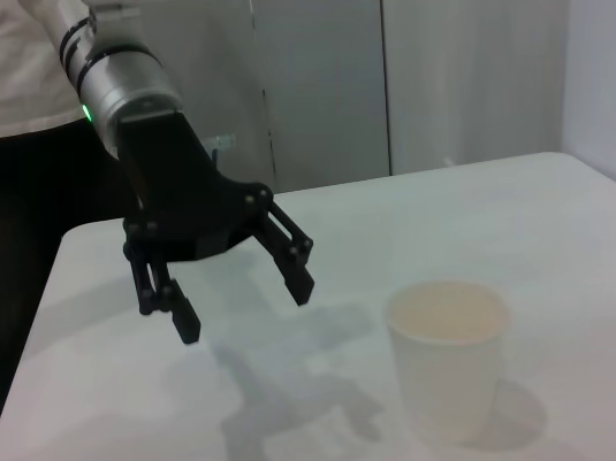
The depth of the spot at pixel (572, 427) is 44 centimeters.
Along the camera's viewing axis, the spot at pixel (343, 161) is 205 centimeters out.
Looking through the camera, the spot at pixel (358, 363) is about 51 centimeters away.
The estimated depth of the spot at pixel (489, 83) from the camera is 115 centimeters.
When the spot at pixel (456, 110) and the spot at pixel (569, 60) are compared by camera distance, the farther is the spot at pixel (456, 110).
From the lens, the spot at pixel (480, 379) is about 41 centimeters away.
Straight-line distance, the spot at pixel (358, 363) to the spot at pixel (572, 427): 15 centimeters.
